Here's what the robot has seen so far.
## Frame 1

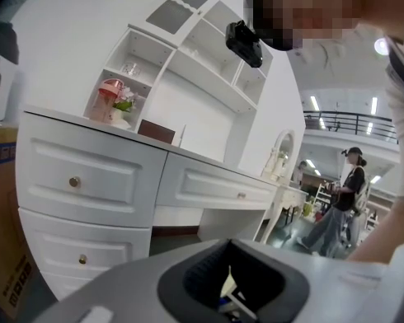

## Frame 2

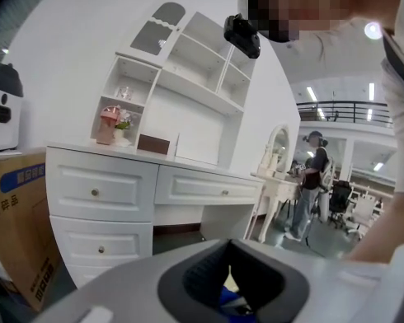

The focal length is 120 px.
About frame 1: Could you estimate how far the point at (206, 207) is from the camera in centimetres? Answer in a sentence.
The point at (206, 207) is at a depth of 39.1 cm.
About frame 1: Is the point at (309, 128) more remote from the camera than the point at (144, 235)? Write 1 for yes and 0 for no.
1
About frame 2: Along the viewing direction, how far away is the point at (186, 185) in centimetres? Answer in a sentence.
The distance from the camera to the point at (186, 185) is 47.4 cm.
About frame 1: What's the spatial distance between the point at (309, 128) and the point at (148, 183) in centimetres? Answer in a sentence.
A string stretched from the point at (309, 128) to the point at (148, 183) would measure 544.8 cm.
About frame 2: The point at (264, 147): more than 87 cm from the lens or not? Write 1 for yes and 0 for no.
1
